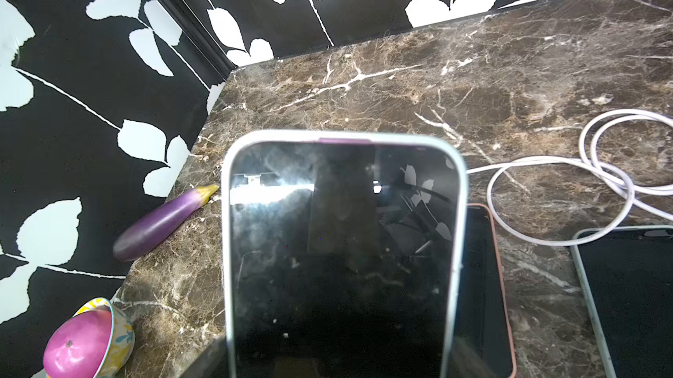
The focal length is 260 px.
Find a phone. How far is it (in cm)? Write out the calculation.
Pixel: (304, 179)
Edge pixels: (224, 278), (459, 278)
Apparent size = 459 - 224 = 235 px
Actual size ≈ 7.0 cm
Depth = focal length · actual size / apparent size = 260 · 7.0 / 235 = 7.7 cm
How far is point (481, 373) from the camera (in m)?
0.07
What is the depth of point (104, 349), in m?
0.33
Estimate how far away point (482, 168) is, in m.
0.29
